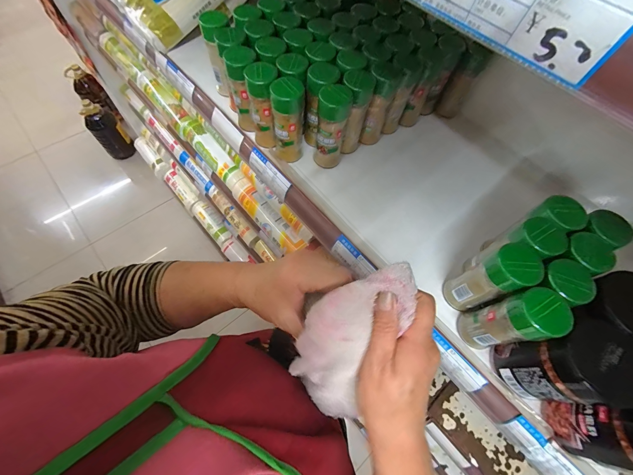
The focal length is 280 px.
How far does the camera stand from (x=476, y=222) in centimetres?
39.5

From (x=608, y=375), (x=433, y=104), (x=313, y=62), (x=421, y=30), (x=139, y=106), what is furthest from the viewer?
(x=139, y=106)

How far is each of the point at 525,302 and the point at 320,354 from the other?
17.6 centimetres

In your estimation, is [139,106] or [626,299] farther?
[139,106]

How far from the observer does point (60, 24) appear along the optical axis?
104.5cm

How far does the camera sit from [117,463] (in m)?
0.160

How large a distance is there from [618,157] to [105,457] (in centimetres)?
63.0

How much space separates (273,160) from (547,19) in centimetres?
35.3

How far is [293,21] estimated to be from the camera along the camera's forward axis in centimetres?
40.3

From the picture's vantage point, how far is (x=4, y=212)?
1580mm

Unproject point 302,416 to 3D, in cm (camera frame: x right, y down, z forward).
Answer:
(-1.3, 16.5, 26.2)

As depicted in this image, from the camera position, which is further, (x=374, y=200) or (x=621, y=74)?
(x=374, y=200)

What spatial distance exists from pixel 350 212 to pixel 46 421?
1.094 ft

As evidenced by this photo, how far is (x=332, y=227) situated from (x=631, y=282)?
29.6 centimetres

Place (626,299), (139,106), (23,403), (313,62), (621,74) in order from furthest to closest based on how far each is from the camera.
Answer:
(139,106) → (313,62) → (626,299) → (23,403) → (621,74)

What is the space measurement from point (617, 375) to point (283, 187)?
386 mm

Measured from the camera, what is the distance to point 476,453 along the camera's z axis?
0.524m

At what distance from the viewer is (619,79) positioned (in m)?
0.092

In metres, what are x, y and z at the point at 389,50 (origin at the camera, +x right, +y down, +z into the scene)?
(0.101, -0.259, 0.393)

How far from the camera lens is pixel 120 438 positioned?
0.170 m

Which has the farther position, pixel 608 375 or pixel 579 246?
pixel 579 246

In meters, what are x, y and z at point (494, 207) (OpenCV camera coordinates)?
(0.257, -0.043, 0.410)

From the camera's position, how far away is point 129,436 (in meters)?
0.174
